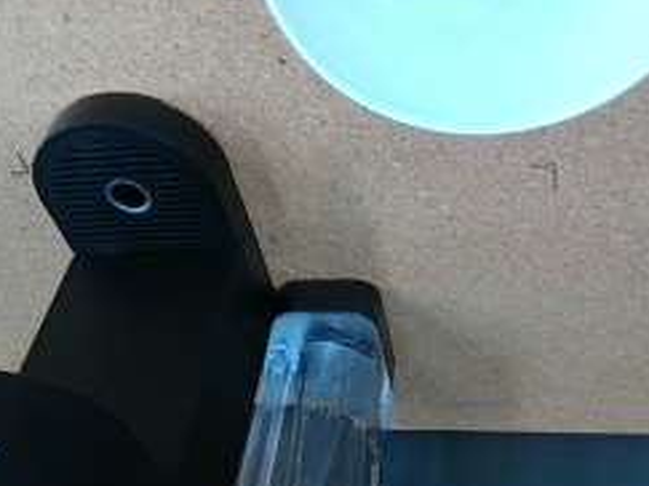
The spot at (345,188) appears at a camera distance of 0.521 meters.
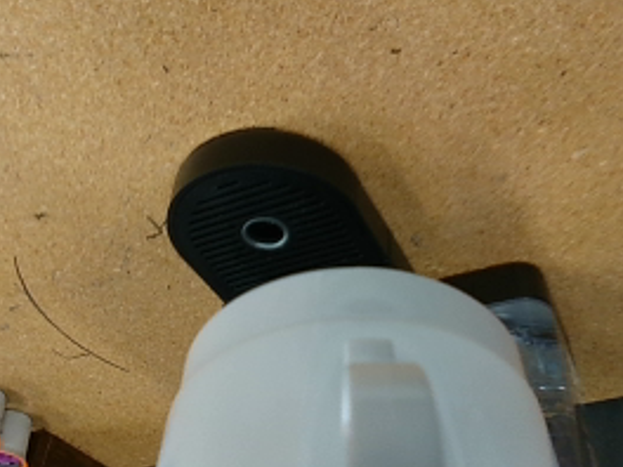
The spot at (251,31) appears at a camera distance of 0.361 meters.
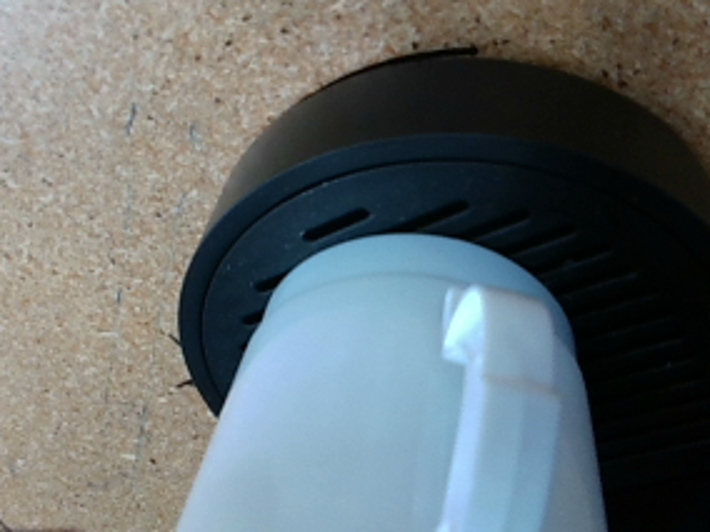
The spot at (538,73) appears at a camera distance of 0.139 meters.
